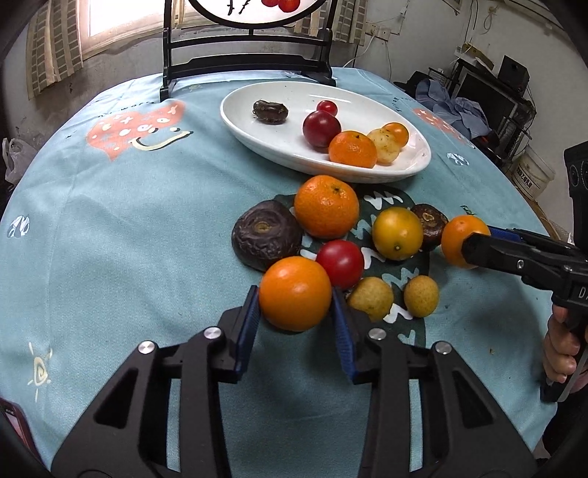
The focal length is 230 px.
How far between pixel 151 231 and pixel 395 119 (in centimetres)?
33.9

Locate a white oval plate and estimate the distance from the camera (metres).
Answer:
(257, 125), 0.242 metres

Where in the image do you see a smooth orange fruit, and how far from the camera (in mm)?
(295, 292), 99 mm

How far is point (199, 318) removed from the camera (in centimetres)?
11.2

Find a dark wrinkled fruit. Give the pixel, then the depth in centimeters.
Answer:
[265,239], 13.0 centimeters

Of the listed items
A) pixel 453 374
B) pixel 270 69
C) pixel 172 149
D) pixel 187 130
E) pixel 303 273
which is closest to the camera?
pixel 453 374

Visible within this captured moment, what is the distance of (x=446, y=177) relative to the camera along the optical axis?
0.252m

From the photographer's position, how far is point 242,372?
6.8 cm

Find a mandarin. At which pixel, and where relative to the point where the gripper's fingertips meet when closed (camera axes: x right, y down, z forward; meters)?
(326, 211), offset (0.020, -0.048, 0.009)

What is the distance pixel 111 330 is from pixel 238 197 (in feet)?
0.443

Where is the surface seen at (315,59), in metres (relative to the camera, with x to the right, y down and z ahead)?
(0.052, -0.421, 0.426)

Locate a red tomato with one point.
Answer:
(341, 263)

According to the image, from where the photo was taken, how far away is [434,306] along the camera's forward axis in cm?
12.4

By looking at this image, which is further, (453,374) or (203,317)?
(203,317)

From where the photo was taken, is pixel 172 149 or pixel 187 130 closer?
pixel 172 149

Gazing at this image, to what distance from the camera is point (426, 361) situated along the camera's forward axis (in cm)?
6.3

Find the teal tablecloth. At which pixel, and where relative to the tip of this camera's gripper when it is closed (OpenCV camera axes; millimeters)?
(110, 239), offset (-138, -30, -3)

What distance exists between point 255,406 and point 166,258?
10.5cm

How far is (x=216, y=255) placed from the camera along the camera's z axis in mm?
139

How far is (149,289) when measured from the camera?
0.379ft

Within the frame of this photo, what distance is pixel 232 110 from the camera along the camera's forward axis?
22.5cm

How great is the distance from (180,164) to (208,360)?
18.3cm

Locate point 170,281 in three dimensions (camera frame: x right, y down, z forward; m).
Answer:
(-0.076, 0.029, 0.122)
